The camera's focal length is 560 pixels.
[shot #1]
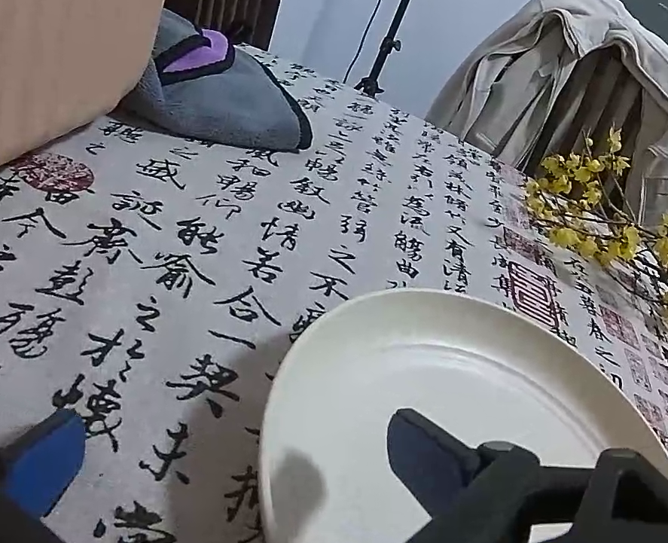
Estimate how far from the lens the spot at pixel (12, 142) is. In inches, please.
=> around 8.4 inches
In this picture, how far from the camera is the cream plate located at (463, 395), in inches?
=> around 9.1 inches
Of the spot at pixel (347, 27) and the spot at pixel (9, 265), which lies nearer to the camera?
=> the spot at pixel (9, 265)
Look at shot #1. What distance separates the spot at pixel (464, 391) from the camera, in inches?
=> around 9.2 inches
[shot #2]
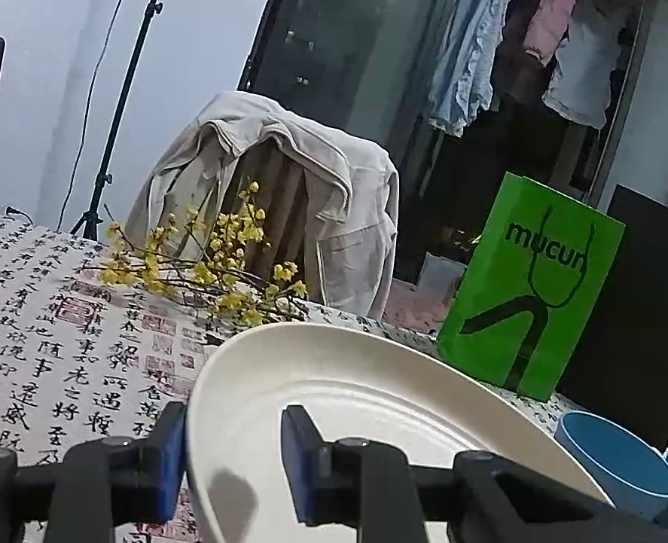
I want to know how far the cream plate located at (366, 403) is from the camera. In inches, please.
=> around 9.1 inches
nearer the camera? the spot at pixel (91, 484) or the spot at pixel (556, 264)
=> the spot at pixel (91, 484)
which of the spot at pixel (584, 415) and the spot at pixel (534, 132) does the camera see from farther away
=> the spot at pixel (534, 132)
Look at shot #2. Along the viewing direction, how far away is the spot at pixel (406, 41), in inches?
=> around 84.4 inches
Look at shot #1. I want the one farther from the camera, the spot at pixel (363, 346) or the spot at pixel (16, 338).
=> the spot at pixel (363, 346)
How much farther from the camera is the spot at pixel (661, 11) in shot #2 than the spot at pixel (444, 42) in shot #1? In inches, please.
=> 30.3 inches
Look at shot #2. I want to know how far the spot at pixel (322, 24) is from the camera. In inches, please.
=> around 81.2 inches
